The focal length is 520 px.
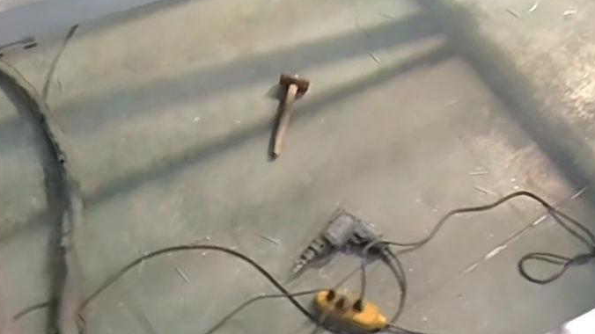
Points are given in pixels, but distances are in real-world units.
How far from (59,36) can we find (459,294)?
1.297 meters

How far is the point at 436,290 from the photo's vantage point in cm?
128.0

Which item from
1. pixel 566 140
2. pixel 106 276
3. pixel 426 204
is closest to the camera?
pixel 106 276

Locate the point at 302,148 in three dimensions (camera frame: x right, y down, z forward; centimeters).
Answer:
(1.4, -5.2, 143.5)

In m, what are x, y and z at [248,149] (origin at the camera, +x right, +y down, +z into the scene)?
(-0.135, -0.048, 1.458)

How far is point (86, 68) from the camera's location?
1.527 metres

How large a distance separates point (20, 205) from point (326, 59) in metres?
0.907

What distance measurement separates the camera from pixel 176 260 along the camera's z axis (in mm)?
1269

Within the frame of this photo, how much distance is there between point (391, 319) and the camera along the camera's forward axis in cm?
122.4

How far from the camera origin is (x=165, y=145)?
1428 millimetres

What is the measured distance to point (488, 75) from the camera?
1.613 meters

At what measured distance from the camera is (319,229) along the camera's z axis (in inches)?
51.73

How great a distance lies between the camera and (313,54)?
155.7 cm

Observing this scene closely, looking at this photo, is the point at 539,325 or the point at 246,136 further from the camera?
the point at 246,136

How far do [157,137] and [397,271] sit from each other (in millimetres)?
723

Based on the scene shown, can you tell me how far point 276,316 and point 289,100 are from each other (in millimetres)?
614

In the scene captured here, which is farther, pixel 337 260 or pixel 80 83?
pixel 80 83

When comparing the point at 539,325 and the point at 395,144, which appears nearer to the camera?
the point at 539,325

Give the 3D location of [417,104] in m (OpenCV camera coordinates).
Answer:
(0.354, -0.186, 1.529)

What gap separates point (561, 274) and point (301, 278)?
26.17 inches

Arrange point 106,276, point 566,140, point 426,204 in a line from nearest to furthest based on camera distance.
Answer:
point 106,276 → point 426,204 → point 566,140

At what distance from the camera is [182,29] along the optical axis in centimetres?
161.6

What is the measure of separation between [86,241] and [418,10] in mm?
1150
